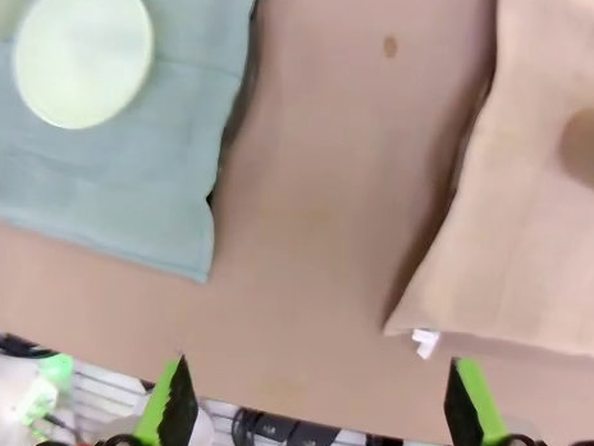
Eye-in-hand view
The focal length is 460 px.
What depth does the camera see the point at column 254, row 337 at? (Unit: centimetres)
41.6 cm
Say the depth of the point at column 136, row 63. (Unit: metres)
0.295 m
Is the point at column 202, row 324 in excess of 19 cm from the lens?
yes
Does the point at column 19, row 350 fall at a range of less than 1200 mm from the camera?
yes
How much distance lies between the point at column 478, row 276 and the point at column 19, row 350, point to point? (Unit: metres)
0.594 m
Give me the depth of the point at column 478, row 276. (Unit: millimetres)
368 mm
